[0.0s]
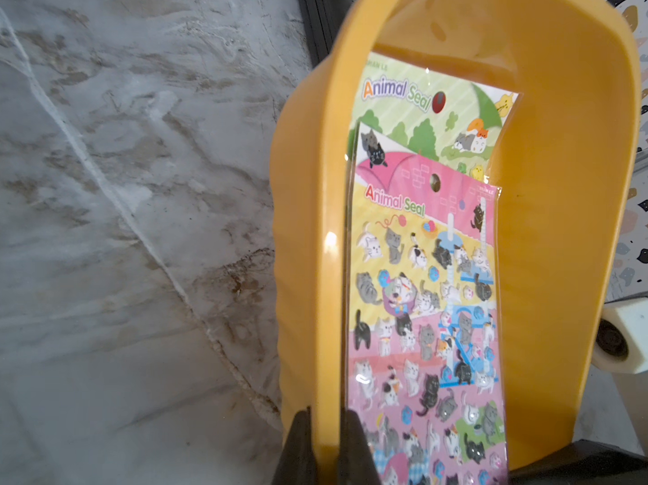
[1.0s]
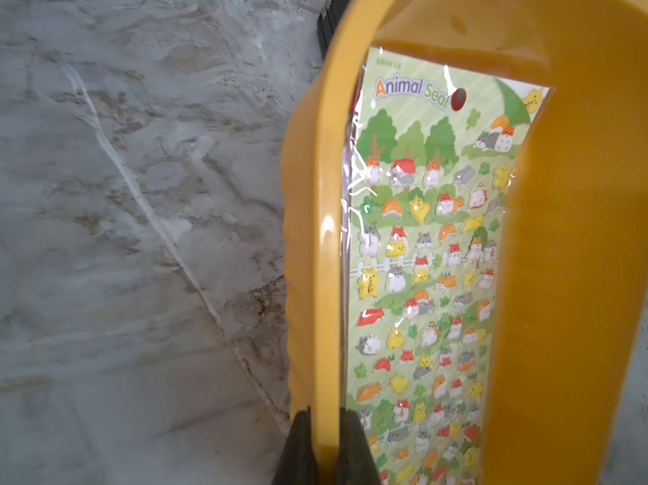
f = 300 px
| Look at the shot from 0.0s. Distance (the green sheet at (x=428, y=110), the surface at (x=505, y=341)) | 12.7 centimetres |
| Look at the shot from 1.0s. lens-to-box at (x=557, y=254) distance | 15.0 centimetres |
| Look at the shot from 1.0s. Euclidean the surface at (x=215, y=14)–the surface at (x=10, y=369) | 31.6 centimetres |
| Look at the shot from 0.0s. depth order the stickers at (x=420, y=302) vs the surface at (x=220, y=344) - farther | the surface at (x=220, y=344) |
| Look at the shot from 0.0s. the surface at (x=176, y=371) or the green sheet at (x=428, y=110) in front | the green sheet at (x=428, y=110) |
